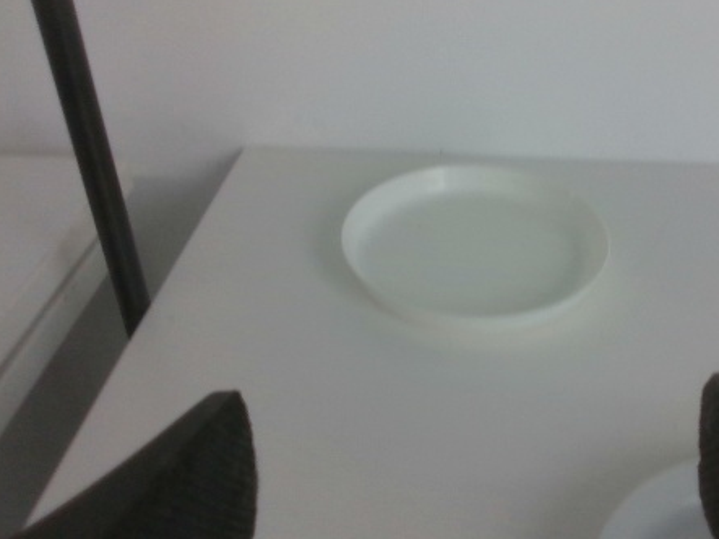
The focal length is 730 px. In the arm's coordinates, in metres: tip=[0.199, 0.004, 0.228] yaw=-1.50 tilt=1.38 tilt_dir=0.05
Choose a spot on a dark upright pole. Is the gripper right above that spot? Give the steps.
Dark upright pole: pixel (86, 133)
Going straight down, the gripper lands: below the image
Gap right in the image ≈ -0.199 m
Gap up in the image ≈ 0.290 m
Image right, in the arm's axes = (cos(yaw), sin(yaw)) = (cos(-1.50), sin(-1.50)) = (0.071, -0.997)
Image up, in the arm's axes = (-sin(yaw), cos(yaw)) = (0.997, 0.071)
Move = gap right × image right + gap up × image up = -0.199 × (0.071, -0.997) + 0.290 × (0.997, 0.071) = (0.275, 0.219) m
Target = tip + move = (0.199, 0.004) + (0.275, 0.219) = (0.474, 0.223) m
Length of the move = √(0.275² + 0.219²) = 0.352 m
Lined up (within 0.02 m)? 0.352 ≥ 0.02, so no
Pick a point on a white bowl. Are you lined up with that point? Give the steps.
White bowl: pixel (476, 247)
Going straight down, the gripper lands: below the image
Gap right in the image ≈ 0.020 m
Gap up in the image ≈ 0.368 m
Image right, in the arm's axes = (cos(yaw), sin(yaw)) = (cos(-1.50), sin(-1.50)) = (0.071, -0.997)
Image up, in the arm's axes = (-sin(yaw), cos(yaw)) = (0.997, 0.071)
Move = gap right × image right + gap up × image up = 0.020 × (0.071, -0.997) + 0.368 × (0.997, 0.071) = (0.368, 0.006) m
Target = tip + move = (0.199, 0.004) + (0.368, 0.006) = (0.567, 0.010) m
Length of the move = √(0.368² + 0.006²) = 0.368 m
Lined up (within 0.02 m)? 0.368 ≥ 0.02, so no
